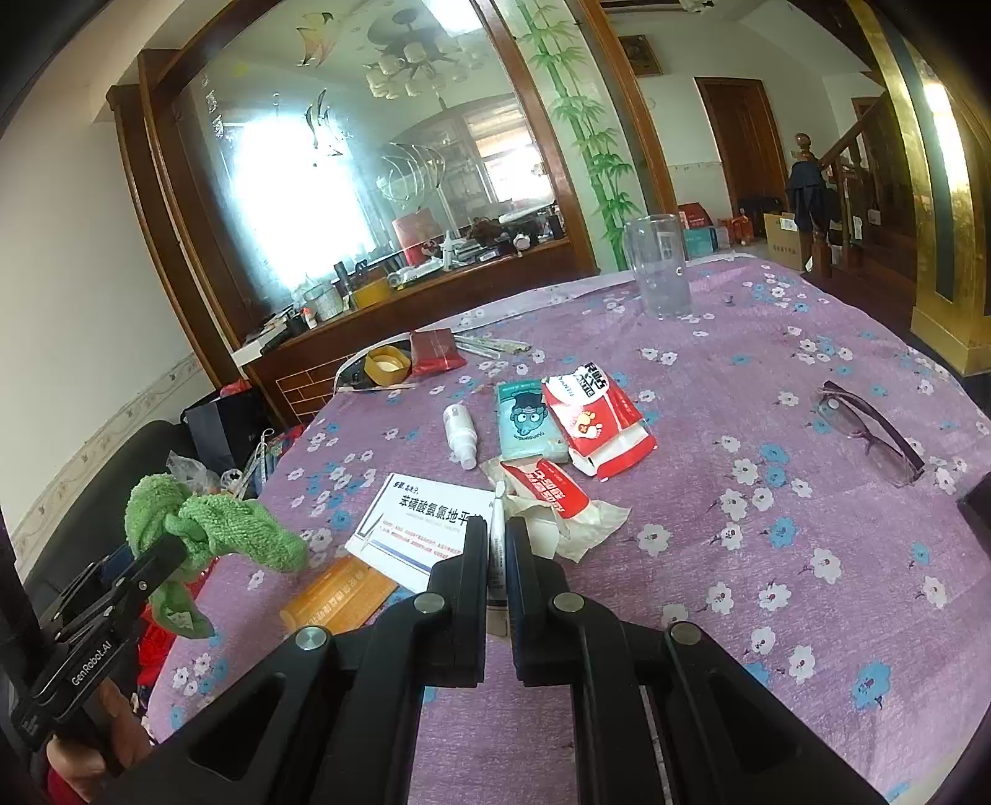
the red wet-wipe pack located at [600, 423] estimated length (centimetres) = 9
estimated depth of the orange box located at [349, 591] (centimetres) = 25
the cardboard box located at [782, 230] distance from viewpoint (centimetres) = 220
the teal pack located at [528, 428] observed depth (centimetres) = 32
